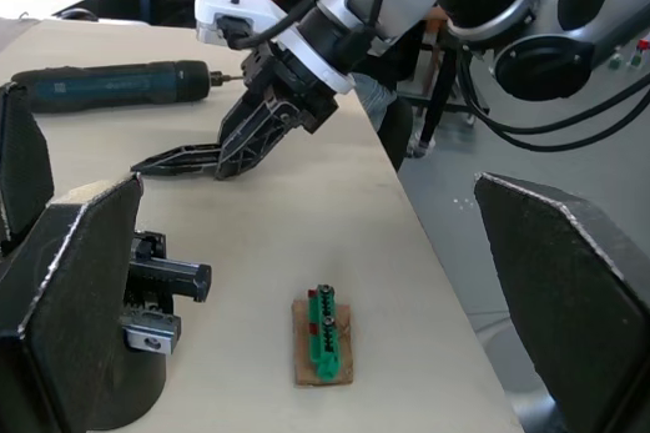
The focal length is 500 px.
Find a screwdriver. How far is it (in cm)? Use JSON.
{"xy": [55, 90], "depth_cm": 40.4}
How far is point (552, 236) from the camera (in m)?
0.077
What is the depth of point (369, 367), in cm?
23.6
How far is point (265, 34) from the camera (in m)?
0.301
